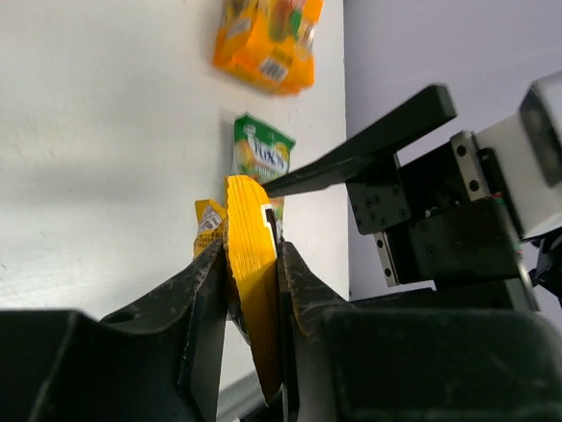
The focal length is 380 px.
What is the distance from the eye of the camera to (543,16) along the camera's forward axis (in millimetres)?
587

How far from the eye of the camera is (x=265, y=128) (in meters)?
0.506

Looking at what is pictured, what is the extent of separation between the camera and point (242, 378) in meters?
0.515

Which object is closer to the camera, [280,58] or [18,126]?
[18,126]

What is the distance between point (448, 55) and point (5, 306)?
0.728 metres

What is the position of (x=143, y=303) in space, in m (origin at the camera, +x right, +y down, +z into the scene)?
(-0.031, 0.021, 0.084)

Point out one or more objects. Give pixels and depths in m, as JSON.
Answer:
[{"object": "small yellow candy packet", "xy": [246, 208], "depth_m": 0.130}]

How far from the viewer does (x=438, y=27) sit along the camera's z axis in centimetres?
67.5

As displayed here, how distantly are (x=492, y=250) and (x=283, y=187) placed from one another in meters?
0.114

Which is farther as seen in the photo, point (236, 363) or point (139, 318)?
point (236, 363)

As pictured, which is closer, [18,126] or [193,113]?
[18,126]

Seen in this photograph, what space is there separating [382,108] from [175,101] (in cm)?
46.5

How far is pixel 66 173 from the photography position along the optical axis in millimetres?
324

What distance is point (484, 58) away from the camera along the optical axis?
637mm

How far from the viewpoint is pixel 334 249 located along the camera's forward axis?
71.1cm

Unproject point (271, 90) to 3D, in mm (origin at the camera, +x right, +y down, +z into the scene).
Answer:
(-13, -166, 516)

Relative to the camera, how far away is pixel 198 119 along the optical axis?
44.2cm

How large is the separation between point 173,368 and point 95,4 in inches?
14.99
